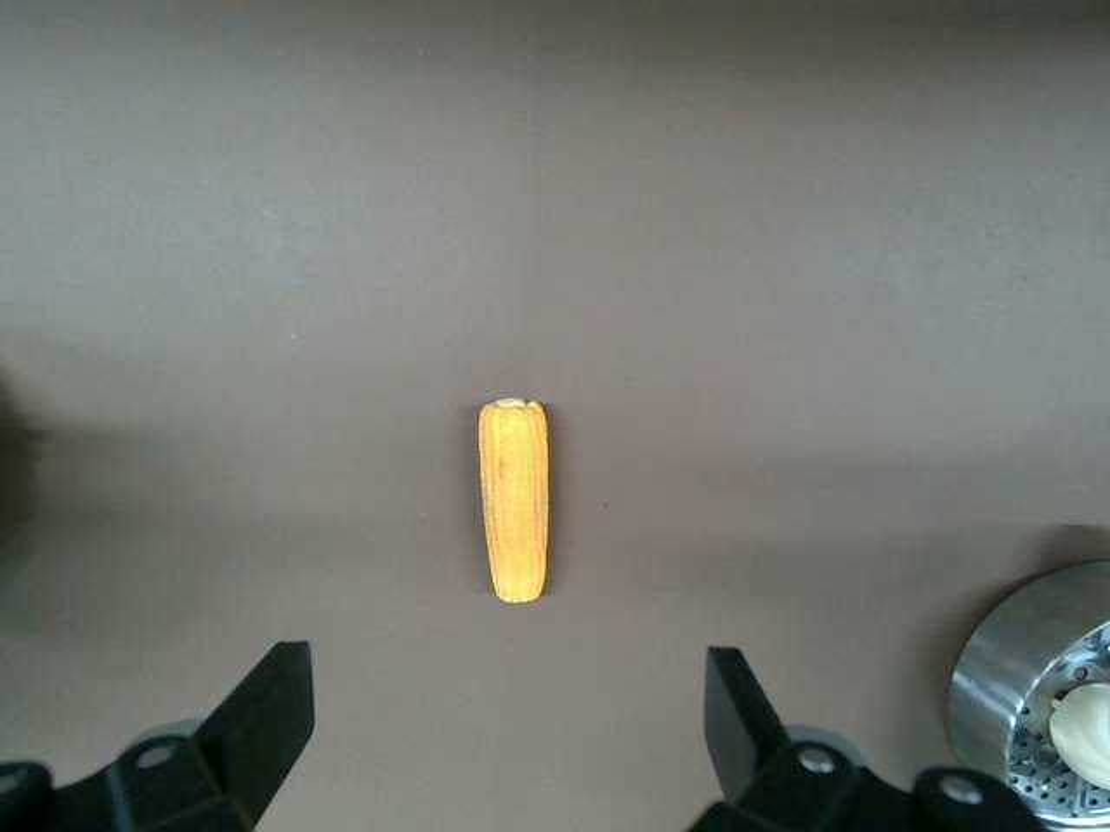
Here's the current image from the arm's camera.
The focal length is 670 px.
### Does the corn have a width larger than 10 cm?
no

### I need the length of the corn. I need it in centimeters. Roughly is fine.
16 cm

